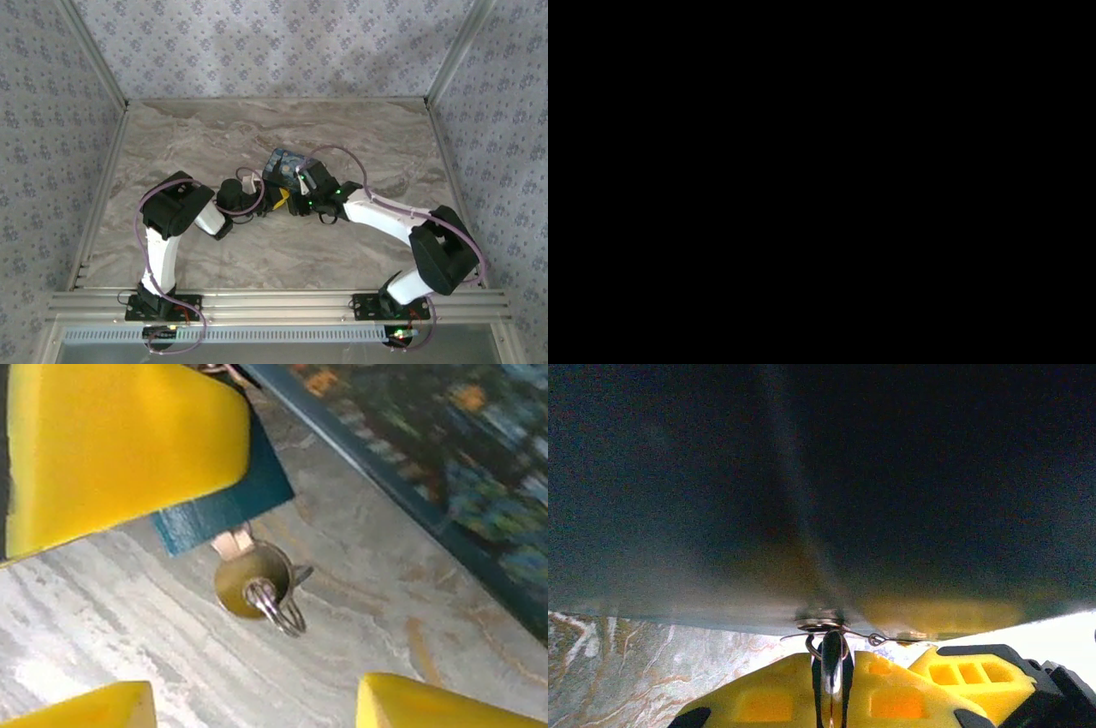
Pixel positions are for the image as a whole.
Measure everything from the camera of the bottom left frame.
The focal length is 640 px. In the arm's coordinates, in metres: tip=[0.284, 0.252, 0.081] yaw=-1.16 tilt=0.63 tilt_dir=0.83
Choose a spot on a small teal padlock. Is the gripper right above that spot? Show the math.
Small teal padlock: pixel (213, 522)
Where the gripper would land: (330, 644)
Gap right in the image ≈ -0.010 m
Gap up in the image ≈ 0.028 m
Image right, in the arm's axes = (cos(yaw), sin(yaw)) = (cos(-1.16), sin(-1.16)) = (0.399, -0.917)
Image up, in the arm's axes = (-sin(yaw), cos(yaw)) = (0.917, 0.399)
Move = gap right × image right + gap up × image up = -0.010 × (0.399, -0.917) + 0.028 × (0.917, 0.399) = (0.022, 0.020) m
New position = tip + move = (0.284, 0.252) + (0.022, 0.020) = (0.306, 0.272) m
Distance to move = √(0.022² + 0.020²) = 0.030 m
Lined up (within 0.02 m)? 0.030 ≥ 0.02, so no
